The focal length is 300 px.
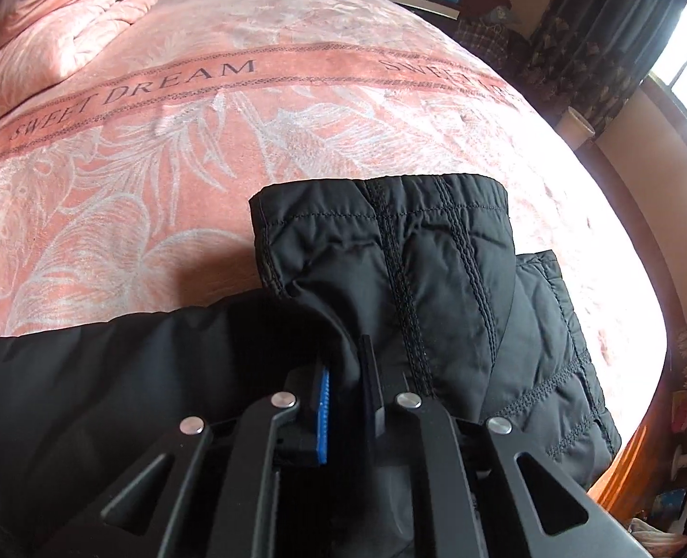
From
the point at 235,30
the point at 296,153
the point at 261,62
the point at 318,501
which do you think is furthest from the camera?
the point at 235,30

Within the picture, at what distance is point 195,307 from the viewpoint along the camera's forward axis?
14.2cm

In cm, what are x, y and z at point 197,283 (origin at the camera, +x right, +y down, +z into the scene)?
(-8.8, 0.3, 16.2)

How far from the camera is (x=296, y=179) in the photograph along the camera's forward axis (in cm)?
20.7

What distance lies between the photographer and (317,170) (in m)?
0.215

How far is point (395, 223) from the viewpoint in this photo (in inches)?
5.74

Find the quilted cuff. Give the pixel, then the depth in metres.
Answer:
(385, 245), 0.142 metres

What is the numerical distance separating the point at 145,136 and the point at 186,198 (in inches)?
4.13

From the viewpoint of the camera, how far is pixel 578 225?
0.282 meters

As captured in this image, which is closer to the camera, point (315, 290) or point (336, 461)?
point (336, 461)

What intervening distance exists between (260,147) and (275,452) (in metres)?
0.221

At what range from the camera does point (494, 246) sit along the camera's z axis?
0.153 meters

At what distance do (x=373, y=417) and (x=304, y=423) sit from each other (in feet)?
0.062

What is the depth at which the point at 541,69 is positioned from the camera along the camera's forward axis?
1401mm

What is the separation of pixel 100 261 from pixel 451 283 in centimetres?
22.3

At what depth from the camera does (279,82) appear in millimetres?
266

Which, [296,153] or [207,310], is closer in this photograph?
[207,310]

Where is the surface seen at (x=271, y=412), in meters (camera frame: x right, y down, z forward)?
(-0.019, 0.036, 0.072)
